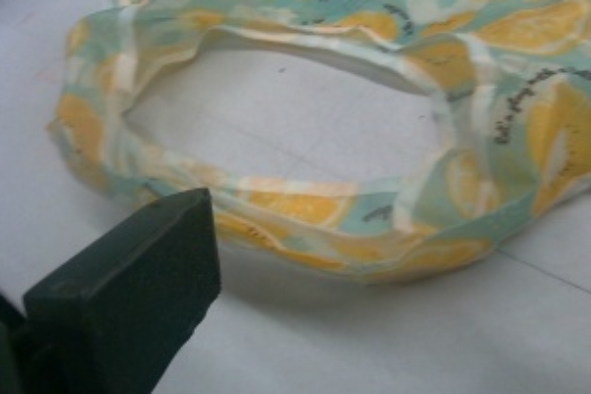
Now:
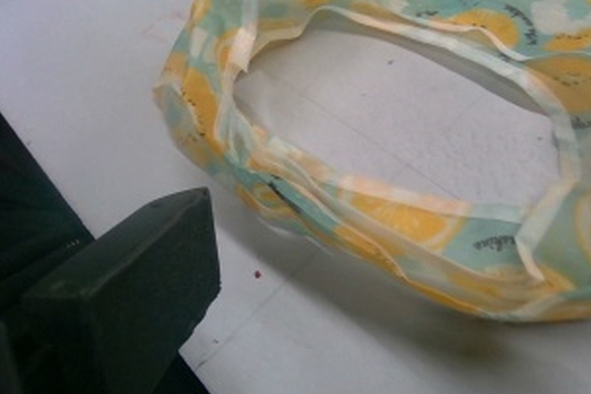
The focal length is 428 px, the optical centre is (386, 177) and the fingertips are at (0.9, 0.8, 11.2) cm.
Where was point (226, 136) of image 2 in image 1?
[116, 156]
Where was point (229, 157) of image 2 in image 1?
[120, 176]
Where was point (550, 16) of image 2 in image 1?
[423, 8]
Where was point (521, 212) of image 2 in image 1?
[401, 182]
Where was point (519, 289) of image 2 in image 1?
[392, 244]
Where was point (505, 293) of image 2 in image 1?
[384, 252]
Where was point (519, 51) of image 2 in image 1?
[397, 43]
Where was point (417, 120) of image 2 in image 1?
[308, 118]
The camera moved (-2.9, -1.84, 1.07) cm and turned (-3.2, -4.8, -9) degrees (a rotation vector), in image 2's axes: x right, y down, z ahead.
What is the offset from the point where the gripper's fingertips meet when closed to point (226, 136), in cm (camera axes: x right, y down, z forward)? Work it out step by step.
In image 1: (116, 156)
Lens distortion: small
With the camera's turn undone = (116, 156) rotated by (3.2, 4.8, 9) degrees = (170, 96)
Shift in x = 170 − 226 = -56 px
Pixels from centre = 170 − 386 = -216 px
Depth = (focal length × move right − pixels from centre × move ahead) / shift = (428 × (-2.9) − (-216) × 1.07) / (-56) = (-1241.2 − (-231.12)) / (-56) = -1010.08 / (-56) = 18.0 cm
Right of the camera = (x − centre x) × depth / focal length = (226 − 386) × 18.0 / 428 = -6.7 cm
Down from the camera = (y − centre y) × depth / focal length = (136 − 177) × 18.0 / 428 = -1.7 cm
Offset = (right, down, depth) − fingertips = (-6.7, -1.7, 18.0) − (0.9, 0.8, 11.2) = (-7.6, -2.5, 6.8) cm
Would closing now pinch that exact spot? no
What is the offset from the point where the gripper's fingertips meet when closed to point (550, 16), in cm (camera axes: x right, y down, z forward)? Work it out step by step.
In image 1: (423, 8)
Lens distortion: small
With the camera's turn undone = (423, 8) rotated by (3.2, 4.8, 9) degrees = (490, -12)
Shift in x = 490 − 550 = -60 px
Pixels from centre = 490 − 386 = 104 px
Depth = (focal length × move right − pixels from centre × move ahead) / shift = (428 × (-2.9) − 104 × 1.07) / (-60) = (-1241.2 − 111.28) / (-60) = -1352.48 / (-60) = 22.5 cm
Right of the camera = (x − centre x) × depth / focal length = (550 − 386) × 22.5 / 428 = 8.6 cm
Down from the camera = (y − centre y) × depth / focal length = (16 − 177) × 22.5 / 428 = -8.5 cm
Offset = (right, down, depth) − fingertips = (8.6, -8.5, 22.5) − (0.9, 0.8, 11.2) = (7.7, -9.3, 11.3) cm
Would closing now pinch that exact spot? no
